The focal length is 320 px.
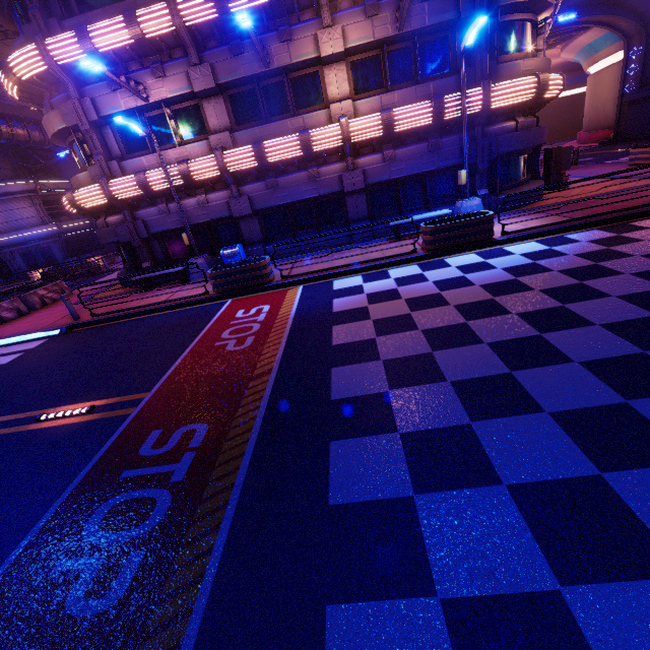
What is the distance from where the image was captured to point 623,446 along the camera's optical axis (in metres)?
3.41

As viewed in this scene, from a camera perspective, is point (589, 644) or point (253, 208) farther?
point (253, 208)

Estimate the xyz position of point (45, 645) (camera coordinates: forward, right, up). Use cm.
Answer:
(286, -247, -282)

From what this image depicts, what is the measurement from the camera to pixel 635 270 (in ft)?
22.9

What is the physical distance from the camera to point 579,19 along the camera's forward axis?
31000 mm

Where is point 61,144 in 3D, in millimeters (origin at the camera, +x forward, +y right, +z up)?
(15438, -12519, 8563)

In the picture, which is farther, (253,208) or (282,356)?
(253,208)

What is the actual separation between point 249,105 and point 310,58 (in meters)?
2.99

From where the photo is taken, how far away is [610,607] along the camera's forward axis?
232cm

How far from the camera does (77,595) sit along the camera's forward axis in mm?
3199

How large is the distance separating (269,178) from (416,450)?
13.0m

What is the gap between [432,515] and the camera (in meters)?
3.18

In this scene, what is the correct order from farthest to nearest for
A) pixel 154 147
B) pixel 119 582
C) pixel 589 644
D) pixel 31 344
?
pixel 154 147 > pixel 31 344 > pixel 119 582 > pixel 589 644

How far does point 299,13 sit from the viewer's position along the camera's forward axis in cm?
1168

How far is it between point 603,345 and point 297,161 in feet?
39.5

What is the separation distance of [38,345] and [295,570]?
13.0m

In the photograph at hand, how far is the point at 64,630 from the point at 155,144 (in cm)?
1420

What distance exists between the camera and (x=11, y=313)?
1554 centimetres

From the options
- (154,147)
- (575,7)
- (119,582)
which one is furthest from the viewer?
(575,7)

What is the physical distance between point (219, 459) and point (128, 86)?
13787mm

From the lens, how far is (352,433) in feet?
14.4

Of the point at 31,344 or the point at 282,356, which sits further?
the point at 31,344

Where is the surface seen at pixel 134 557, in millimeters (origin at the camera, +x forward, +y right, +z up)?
(3441, -2016, -2457)
